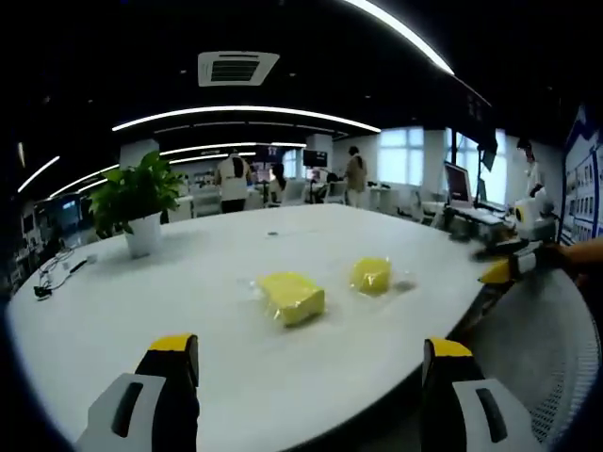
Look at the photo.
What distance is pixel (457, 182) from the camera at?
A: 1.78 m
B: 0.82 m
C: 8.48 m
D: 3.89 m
B
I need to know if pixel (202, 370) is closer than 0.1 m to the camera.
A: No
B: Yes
A
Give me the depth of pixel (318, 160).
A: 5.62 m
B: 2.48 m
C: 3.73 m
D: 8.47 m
C
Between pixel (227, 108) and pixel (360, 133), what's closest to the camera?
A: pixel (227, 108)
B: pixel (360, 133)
A
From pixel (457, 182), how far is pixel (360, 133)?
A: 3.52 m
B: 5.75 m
B
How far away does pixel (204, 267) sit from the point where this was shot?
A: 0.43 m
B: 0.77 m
A
